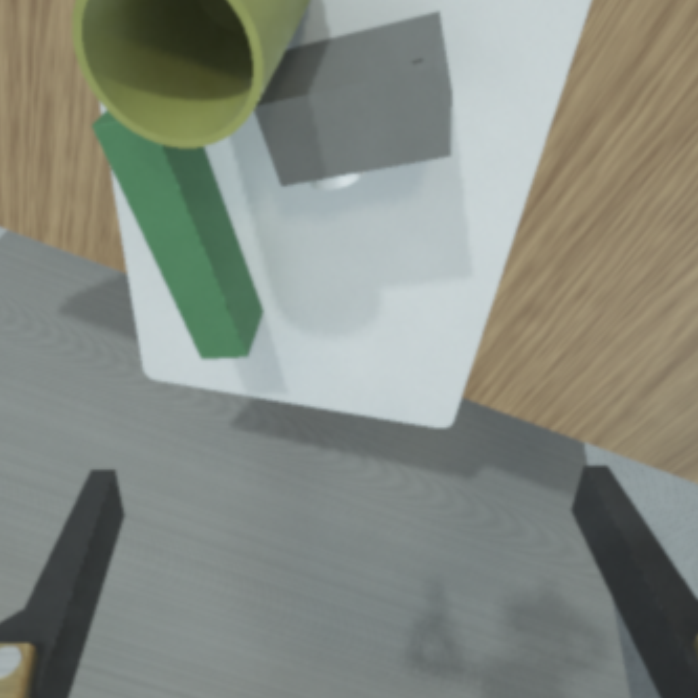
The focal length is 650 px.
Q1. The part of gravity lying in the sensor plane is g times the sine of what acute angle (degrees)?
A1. Approx. 45 deg

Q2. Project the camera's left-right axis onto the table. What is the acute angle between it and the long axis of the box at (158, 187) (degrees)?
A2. Approx. 79 deg

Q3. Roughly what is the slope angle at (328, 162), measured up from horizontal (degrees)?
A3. Approx. 0 deg

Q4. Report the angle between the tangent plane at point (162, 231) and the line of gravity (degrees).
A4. Approx. 90 deg

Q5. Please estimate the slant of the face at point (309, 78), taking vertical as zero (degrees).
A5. Approx. 0 deg

